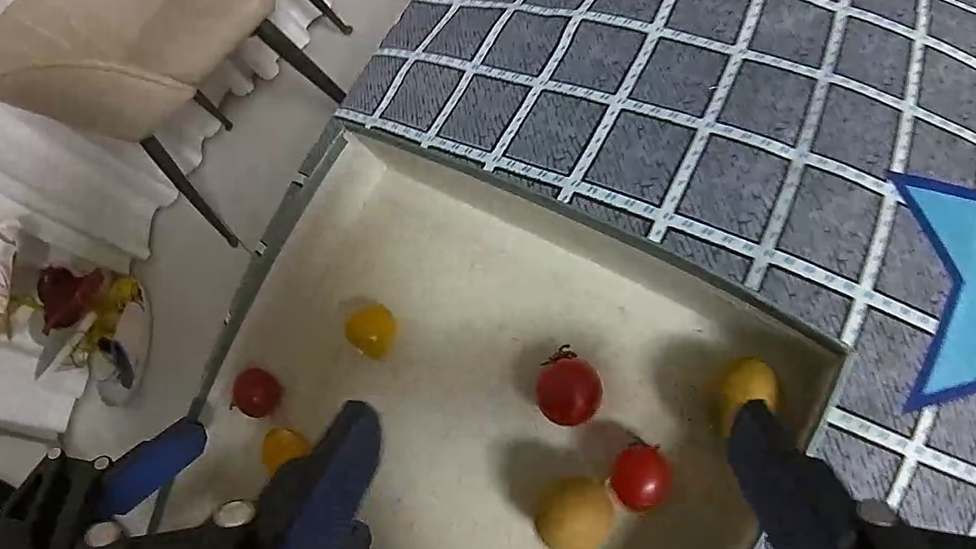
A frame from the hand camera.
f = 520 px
the red cherry tomato at x=568, y=393 width, estimated (centimeters) = 2
depth to the red cherry tomato at x=568, y=393 (centimeters) = 15
